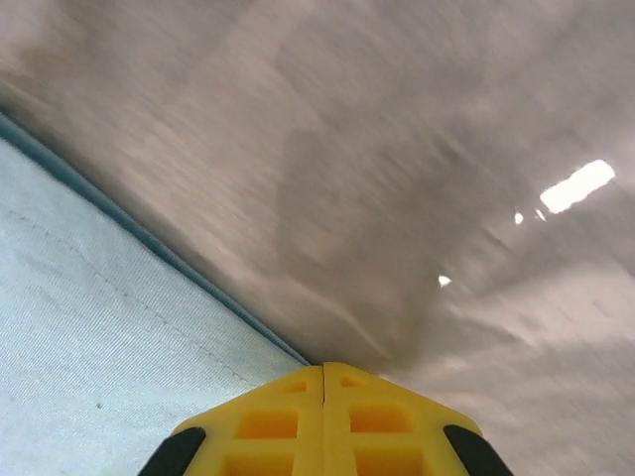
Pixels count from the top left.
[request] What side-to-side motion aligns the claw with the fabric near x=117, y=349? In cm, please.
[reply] Left 5.5 cm
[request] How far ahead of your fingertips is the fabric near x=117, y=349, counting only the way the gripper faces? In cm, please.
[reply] 1.2 cm
